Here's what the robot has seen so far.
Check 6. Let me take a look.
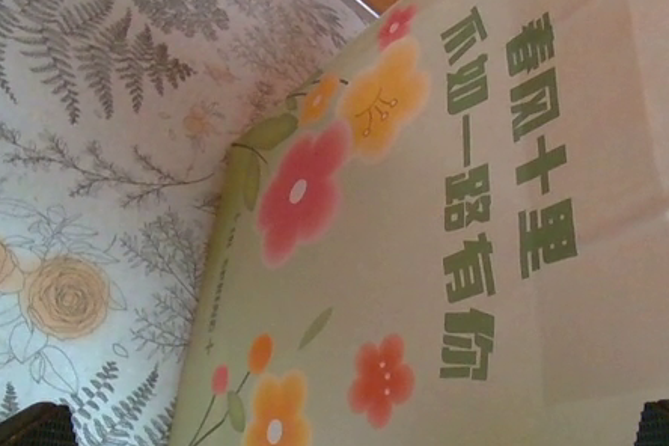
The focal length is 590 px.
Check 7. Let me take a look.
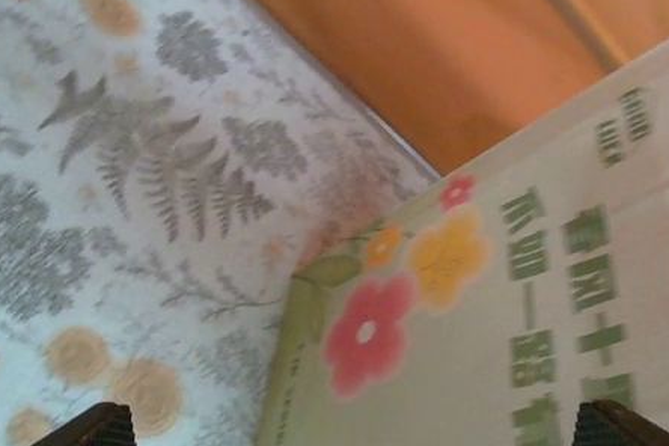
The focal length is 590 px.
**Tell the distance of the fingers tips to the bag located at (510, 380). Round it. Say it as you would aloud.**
thirteen centimetres

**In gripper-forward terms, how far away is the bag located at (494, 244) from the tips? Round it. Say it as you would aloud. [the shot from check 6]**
eight centimetres

